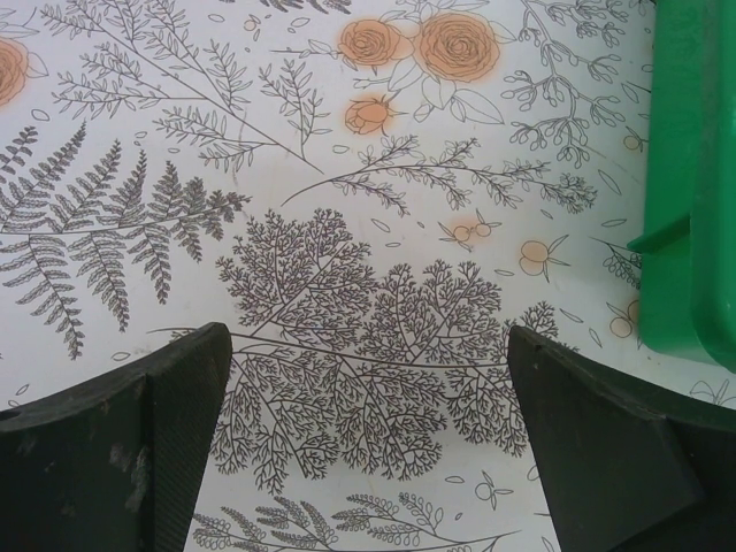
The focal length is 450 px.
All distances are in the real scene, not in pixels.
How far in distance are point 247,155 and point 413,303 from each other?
3.73 inches

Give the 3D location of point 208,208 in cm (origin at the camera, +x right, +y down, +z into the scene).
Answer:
(-6.4, -2.8, 18.7)

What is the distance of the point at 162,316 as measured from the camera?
17.5cm

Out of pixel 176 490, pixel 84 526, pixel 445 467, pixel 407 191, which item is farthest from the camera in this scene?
pixel 407 191

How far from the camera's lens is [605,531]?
0.092m

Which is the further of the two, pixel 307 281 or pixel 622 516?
pixel 307 281

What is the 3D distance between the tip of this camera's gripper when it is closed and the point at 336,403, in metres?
0.035

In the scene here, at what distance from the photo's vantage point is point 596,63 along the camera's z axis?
20.7cm

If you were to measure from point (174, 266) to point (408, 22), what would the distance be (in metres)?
0.155

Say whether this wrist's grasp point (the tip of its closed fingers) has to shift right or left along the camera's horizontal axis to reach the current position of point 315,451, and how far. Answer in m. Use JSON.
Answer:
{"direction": "left", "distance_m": 0.019}

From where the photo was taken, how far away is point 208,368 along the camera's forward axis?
12.6 centimetres

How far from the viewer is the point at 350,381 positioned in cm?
16.9

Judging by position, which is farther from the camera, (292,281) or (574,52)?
(574,52)

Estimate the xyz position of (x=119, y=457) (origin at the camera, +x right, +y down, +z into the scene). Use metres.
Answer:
(-0.043, 0.032, 0.079)

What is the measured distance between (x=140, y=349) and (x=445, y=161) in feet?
0.476

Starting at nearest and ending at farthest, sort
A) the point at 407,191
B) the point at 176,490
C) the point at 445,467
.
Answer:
the point at 176,490 → the point at 445,467 → the point at 407,191

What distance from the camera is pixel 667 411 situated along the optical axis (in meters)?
0.080

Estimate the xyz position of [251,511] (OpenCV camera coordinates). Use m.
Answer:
(-0.039, 0.083, 0.158)

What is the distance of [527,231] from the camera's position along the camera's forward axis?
0.185 m

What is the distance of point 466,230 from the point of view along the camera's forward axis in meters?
0.185

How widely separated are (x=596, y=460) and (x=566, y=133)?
0.492 ft

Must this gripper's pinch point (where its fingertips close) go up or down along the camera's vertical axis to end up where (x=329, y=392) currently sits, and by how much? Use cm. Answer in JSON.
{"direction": "down", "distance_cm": 2.4}

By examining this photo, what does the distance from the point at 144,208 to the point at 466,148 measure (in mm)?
139

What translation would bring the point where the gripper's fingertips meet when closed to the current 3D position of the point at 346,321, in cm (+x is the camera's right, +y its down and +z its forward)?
(-0.8, -0.2, 2.6)

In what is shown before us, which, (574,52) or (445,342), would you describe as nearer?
(445,342)

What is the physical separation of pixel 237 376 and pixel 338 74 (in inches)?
5.49

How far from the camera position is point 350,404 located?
0.549 feet
